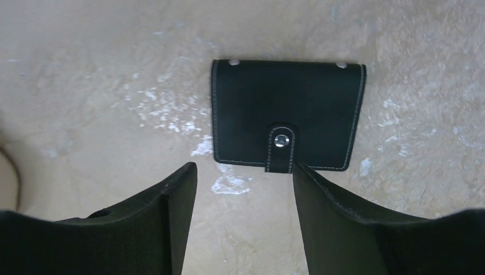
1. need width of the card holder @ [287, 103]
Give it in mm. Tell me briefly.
The card holder @ [287, 103] is roughly 104 millimeters across.
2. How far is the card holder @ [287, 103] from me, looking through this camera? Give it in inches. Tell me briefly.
Measured from the camera, the card holder @ [287, 103] is 6.9 inches away.
